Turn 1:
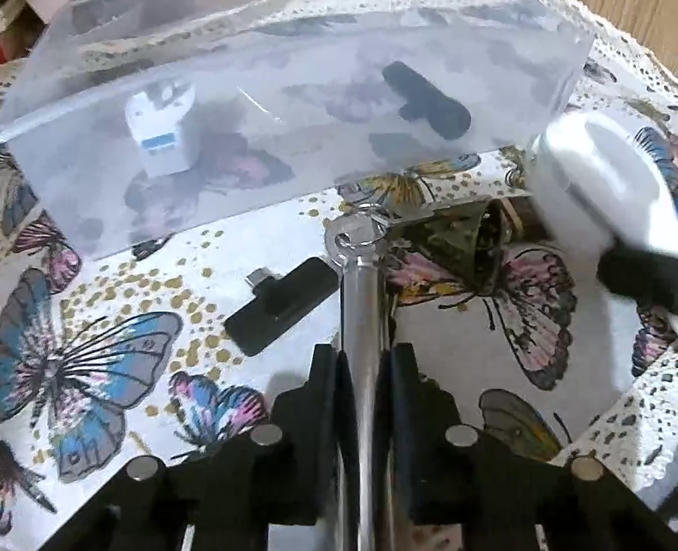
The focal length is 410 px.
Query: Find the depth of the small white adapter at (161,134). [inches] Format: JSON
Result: {"estimate_in": 5}
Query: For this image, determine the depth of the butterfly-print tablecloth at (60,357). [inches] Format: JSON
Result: {"estimate_in": 5}
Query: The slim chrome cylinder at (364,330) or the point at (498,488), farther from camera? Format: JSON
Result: {"estimate": "slim chrome cylinder at (364,330)"}
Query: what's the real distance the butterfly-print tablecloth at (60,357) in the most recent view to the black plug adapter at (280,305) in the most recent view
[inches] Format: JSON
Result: {"estimate_in": 4}
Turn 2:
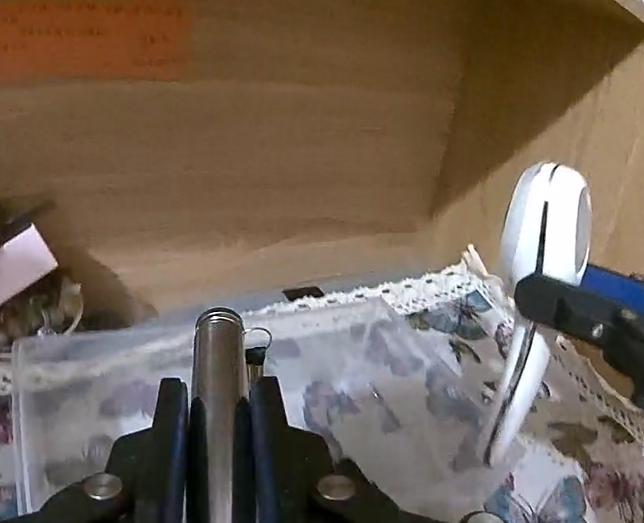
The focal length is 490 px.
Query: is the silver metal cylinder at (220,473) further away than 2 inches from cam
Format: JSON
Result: {"estimate": true}
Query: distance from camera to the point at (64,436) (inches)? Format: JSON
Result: {"estimate_in": 11}
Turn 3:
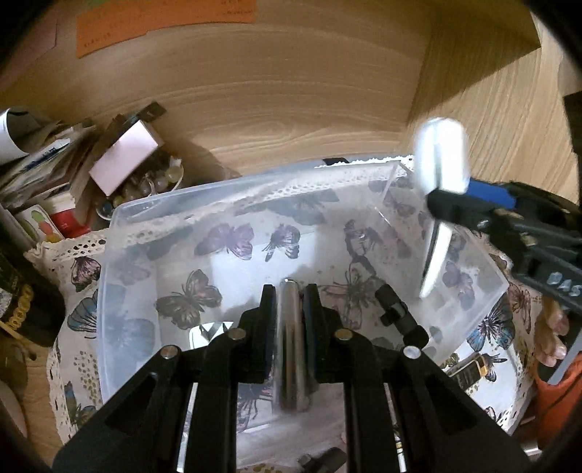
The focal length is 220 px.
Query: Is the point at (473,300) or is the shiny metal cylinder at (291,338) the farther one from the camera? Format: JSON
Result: {"estimate": "point at (473,300)"}
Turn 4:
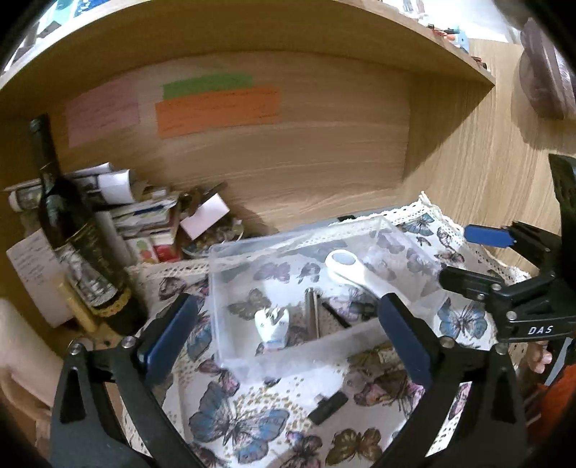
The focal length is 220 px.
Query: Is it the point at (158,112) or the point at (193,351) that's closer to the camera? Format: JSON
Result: {"estimate": "point at (193,351)"}
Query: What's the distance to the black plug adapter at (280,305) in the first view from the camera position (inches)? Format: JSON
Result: {"estimate_in": 6}
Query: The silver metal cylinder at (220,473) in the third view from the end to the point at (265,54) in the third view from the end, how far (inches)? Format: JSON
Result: {"estimate_in": 14}
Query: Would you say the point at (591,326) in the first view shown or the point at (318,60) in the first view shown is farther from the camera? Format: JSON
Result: {"estimate": "point at (591,326) in the first view shown"}
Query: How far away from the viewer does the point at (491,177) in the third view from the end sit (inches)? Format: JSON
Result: {"estimate_in": 20}
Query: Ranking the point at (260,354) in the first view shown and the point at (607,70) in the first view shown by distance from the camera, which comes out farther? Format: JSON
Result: {"estimate": "point at (607,70) in the first view shown"}
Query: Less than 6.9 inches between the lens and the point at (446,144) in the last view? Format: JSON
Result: {"estimate": false}
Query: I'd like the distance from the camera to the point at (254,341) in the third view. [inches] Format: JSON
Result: {"estimate_in": 3}
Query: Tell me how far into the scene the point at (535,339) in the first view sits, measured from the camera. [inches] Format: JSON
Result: {"estimate_in": 6}
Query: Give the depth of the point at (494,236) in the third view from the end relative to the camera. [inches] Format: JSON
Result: {"estimate_in": 20}
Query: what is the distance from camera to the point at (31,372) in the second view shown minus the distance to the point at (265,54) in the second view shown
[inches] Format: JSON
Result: {"estimate_in": -4}
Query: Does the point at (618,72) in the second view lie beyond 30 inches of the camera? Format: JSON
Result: {"estimate": false}
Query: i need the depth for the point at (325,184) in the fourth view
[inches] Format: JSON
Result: {"estimate_in": 17}
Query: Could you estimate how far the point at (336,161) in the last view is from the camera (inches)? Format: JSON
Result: {"estimate_in": 17}
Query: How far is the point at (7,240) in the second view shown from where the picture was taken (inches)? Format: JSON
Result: {"estimate_in": 11}
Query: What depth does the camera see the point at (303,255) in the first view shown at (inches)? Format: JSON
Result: {"estimate_in": 6}
